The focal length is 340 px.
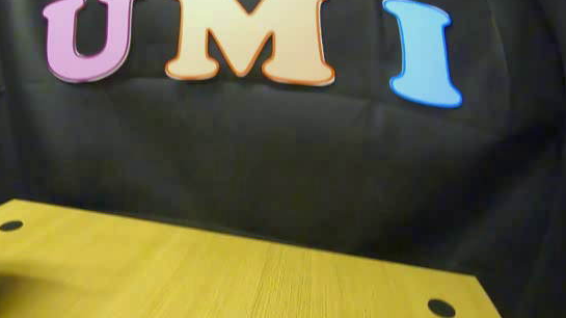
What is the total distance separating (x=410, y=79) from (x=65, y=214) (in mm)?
848

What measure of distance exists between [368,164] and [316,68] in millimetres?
256

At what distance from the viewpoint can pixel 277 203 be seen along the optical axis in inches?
31.15

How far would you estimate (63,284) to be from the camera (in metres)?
0.38

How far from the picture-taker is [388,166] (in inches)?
29.76

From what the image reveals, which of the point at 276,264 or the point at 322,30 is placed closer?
the point at 276,264

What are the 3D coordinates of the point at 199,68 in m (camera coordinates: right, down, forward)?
(-0.168, -0.243, 0.752)

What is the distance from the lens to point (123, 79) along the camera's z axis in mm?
765

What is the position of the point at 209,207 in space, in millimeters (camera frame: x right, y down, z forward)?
(-177, 131, 806)

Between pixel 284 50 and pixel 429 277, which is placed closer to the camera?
pixel 429 277

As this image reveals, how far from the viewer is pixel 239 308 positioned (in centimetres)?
40.7

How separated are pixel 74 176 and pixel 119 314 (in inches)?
24.69

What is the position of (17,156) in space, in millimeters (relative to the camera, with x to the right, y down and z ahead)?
(-771, -71, 816)

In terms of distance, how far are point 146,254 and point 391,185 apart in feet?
1.80

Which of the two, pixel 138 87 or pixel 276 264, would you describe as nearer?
pixel 276 264

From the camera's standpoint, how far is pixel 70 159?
80.7cm

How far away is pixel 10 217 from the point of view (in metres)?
0.59

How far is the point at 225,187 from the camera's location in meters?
0.80

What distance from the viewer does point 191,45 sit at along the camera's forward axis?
0.75m

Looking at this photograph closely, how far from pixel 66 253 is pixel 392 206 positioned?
2.264 feet

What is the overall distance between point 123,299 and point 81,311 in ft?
0.20
